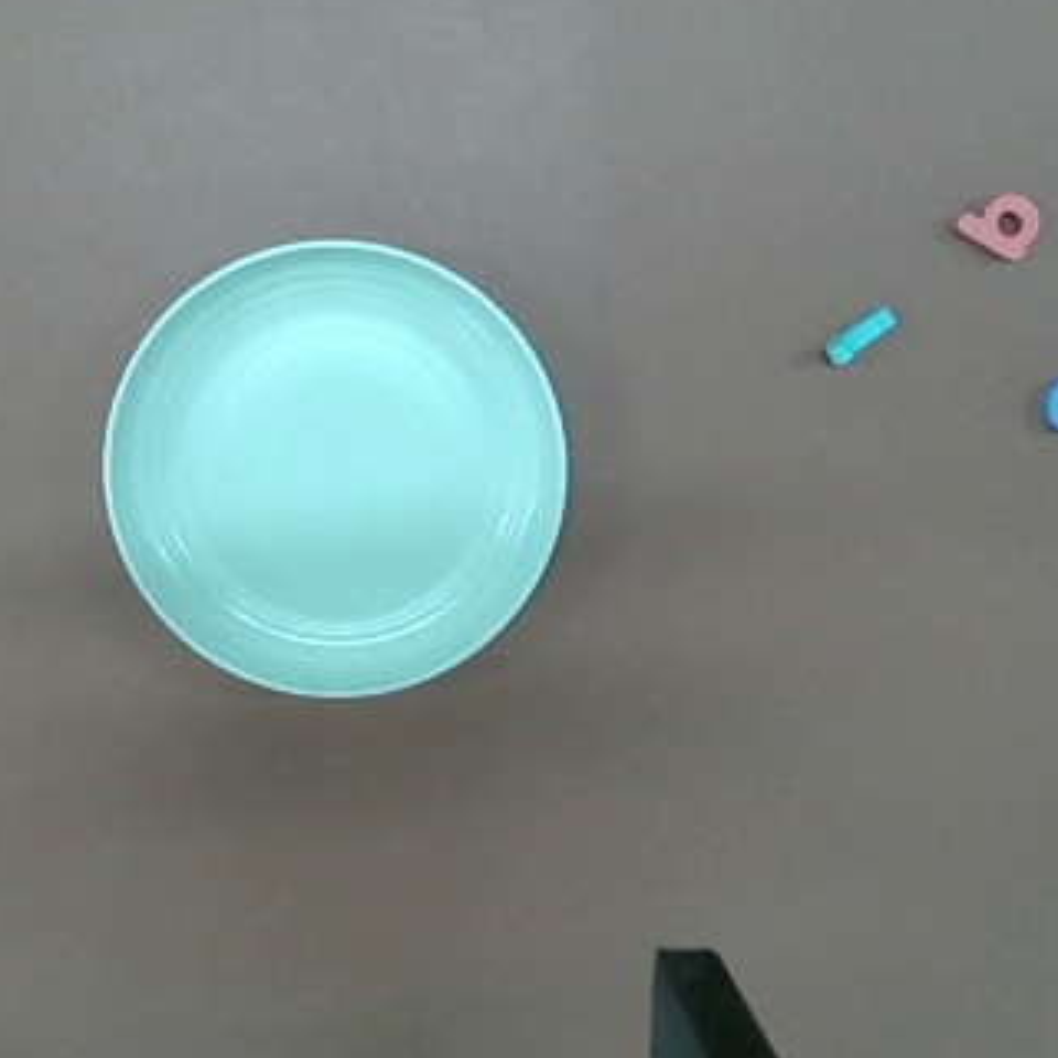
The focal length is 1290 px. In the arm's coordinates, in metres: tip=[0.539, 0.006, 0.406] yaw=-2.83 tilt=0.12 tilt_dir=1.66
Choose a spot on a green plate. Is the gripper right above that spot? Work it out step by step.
Green plate: at (332, 467)
Spot straight below the gripper: (363, 446)
Gap right in the picture ≈ -0.014 m
Gap up in the picture ≈ -0.009 m
Picture right, in the arm's axes = (cos(yaw), sin(yaw)) = (cos(-2.83), sin(-2.83)) = (-0.952, -0.307)
Picture up, in the arm's axes = (-sin(yaw), cos(yaw)) = (0.307, -0.952)
Move = gap right × picture right + gap up × picture up = -0.014 × (-0.952, -0.307) + (-0.009) × (0.307, -0.952) = (0.011, 0.013) m
Goal = tip + move = (0.539, 0.006) + (0.011, 0.013) = (0.550, 0.019) m
Length of the move = √(0.011² + 0.013²) = 0.017 m
Lined up (within 0.02 m)? 0.017 < 0.02, so yes
